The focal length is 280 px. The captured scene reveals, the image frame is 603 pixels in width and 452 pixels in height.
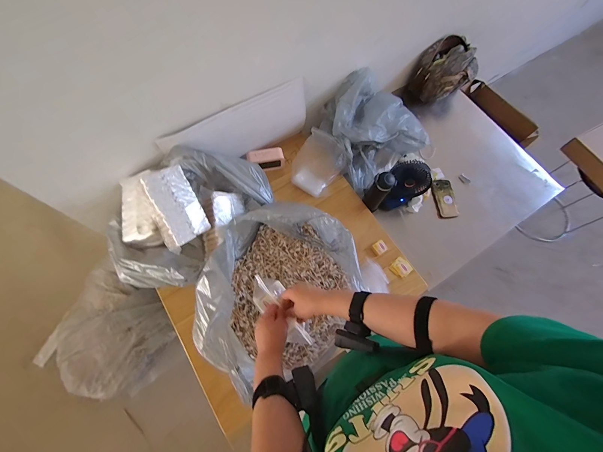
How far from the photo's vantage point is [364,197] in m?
1.112

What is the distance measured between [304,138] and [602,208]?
1.875 m

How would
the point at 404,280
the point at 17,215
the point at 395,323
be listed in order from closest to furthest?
the point at 395,323 → the point at 404,280 → the point at 17,215

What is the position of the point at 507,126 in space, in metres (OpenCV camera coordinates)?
(1.222, -0.588, 1.687)

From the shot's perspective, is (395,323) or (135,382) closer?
(395,323)

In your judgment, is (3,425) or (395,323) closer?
(395,323)

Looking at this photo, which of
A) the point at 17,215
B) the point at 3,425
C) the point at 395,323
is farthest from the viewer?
the point at 17,215

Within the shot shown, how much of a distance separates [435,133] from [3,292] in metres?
2.262

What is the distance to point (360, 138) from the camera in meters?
1.050

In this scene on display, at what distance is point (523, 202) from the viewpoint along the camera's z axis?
1.346 meters

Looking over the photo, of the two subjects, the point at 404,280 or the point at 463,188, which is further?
the point at 463,188

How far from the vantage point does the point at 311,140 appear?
107.9cm

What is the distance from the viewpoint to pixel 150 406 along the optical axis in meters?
1.346

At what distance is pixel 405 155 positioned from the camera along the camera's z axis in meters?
1.252

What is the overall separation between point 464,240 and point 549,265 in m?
0.704

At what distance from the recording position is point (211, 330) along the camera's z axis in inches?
23.14

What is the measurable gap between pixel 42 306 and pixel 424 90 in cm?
216.3

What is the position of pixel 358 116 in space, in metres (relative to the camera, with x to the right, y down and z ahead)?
(0.229, -0.437, 1.137)

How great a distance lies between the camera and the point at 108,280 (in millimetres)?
1268

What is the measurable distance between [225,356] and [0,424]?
1.471 metres

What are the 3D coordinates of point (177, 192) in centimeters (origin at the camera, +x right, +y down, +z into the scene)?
(-34.5, -9.3, 79.2)

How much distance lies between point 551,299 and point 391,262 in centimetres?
123.2

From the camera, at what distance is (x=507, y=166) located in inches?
54.39
